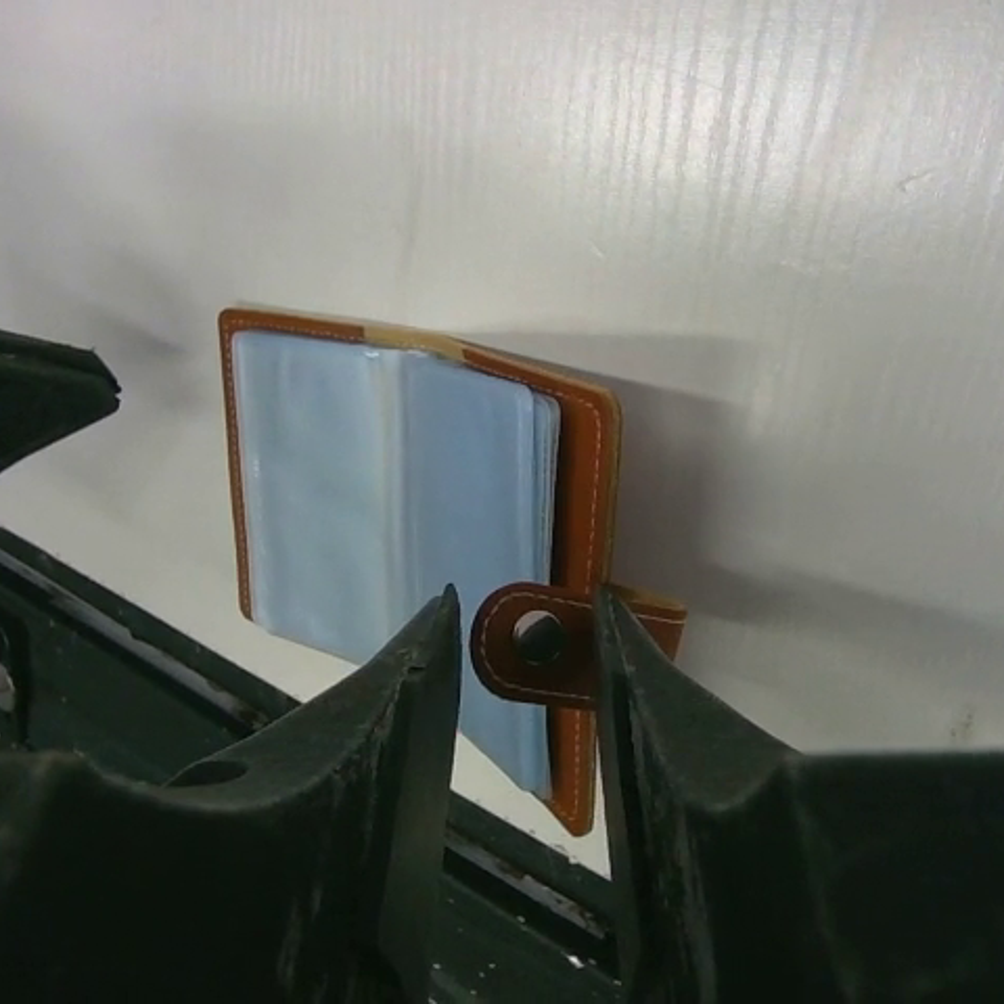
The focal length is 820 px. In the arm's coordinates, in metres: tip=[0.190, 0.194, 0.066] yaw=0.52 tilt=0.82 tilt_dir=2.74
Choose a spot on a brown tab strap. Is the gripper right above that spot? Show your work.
Brown tab strap: at (561, 680)
Going straight down, the gripper lands at: (527, 614)
Gap right in the image ≈ 0.007 m
Gap up in the image ≈ -0.012 m
Image right, in the arm's axes = (cos(yaw), sin(yaw)) = (cos(0.52), sin(0.52)) = (0.868, 0.497)
Image up, in the arm's axes = (-sin(yaw), cos(yaw)) = (-0.497, 0.868)
Move = gap right × image right + gap up × image up = 0.007 × (0.868, 0.497) + (-0.012) × (-0.497, 0.868) = (0.012, -0.007) m
Goal = tip + move = (0.190, 0.194) + (0.012, -0.007) = (0.202, 0.187) m
Length of the move = √(0.012² + (-0.007)²) = 0.014 m
Lined up (within 0.02 m)? 0.014 < 0.02, so yes
